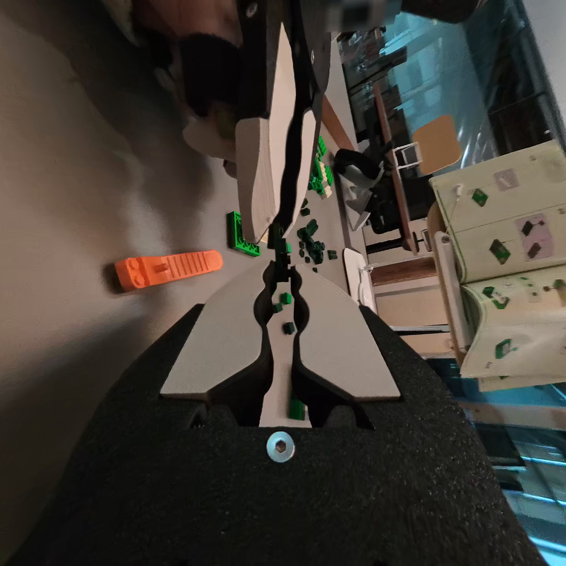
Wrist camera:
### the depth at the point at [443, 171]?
Roughly 342.1 cm from the viewpoint.

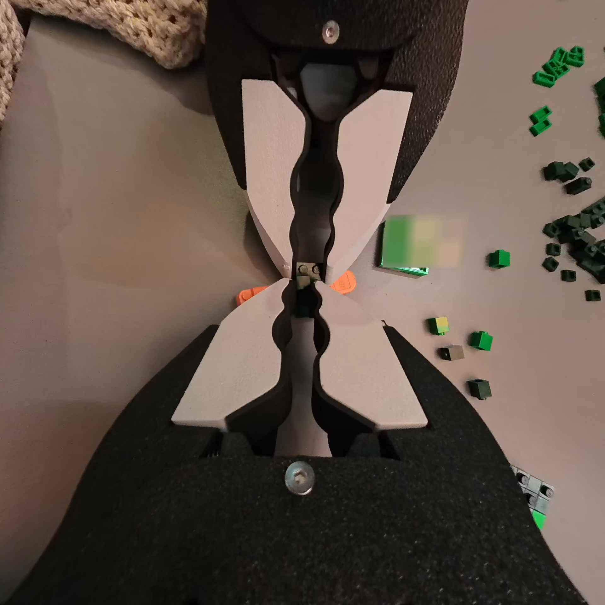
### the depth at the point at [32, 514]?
Roughly 12.8 cm from the viewpoint.

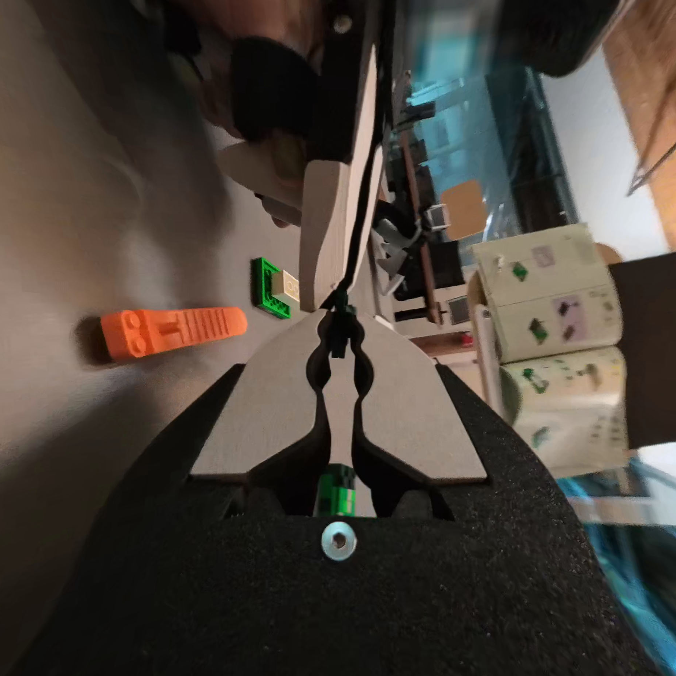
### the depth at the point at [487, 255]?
Roughly 45.0 cm from the viewpoint.

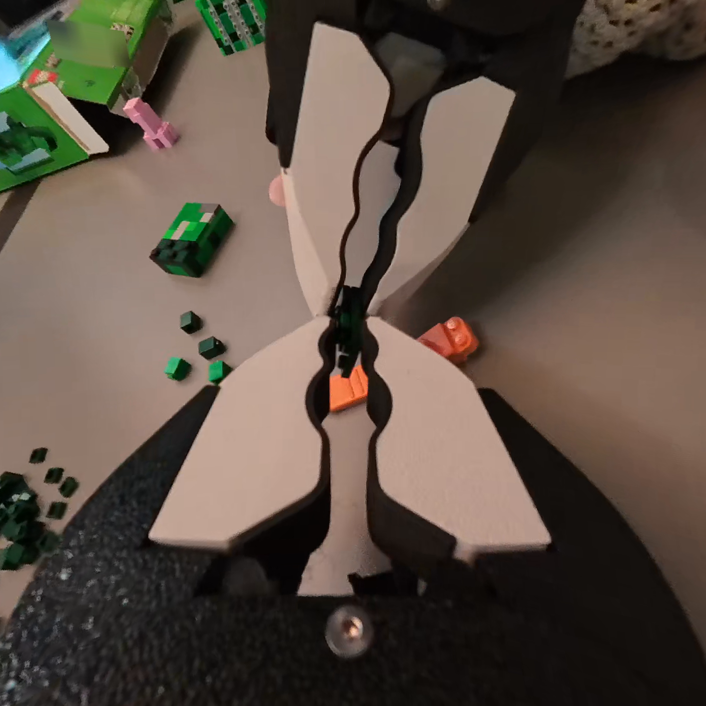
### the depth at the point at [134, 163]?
Roughly 36.8 cm from the viewpoint.

